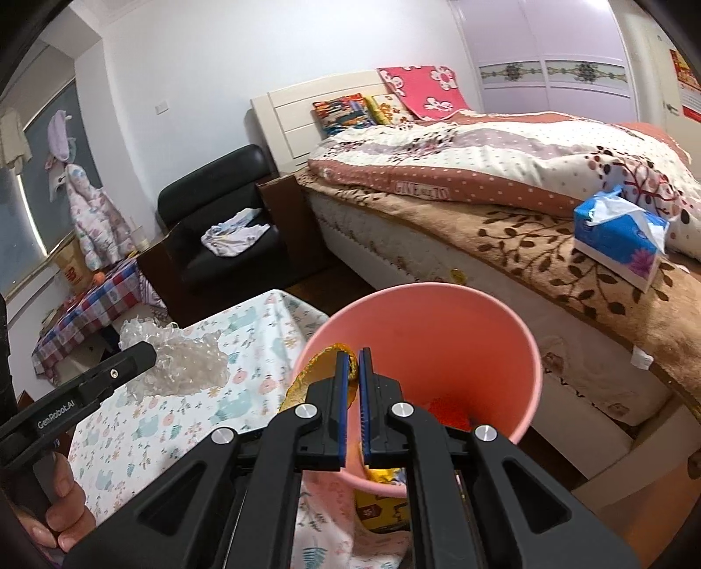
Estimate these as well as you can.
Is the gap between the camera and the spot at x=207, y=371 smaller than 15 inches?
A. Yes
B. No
A. Yes
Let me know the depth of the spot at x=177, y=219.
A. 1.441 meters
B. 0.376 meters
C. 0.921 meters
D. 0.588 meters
A. 1.441 meters
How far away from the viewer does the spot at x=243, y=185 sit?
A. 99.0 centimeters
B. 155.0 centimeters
B. 155.0 centimeters
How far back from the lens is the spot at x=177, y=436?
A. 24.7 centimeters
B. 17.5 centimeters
A. 24.7 centimeters
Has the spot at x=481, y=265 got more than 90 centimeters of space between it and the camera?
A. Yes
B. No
B. No
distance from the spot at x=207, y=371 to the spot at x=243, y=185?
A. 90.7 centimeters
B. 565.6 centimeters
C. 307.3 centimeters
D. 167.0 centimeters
D. 167.0 centimeters
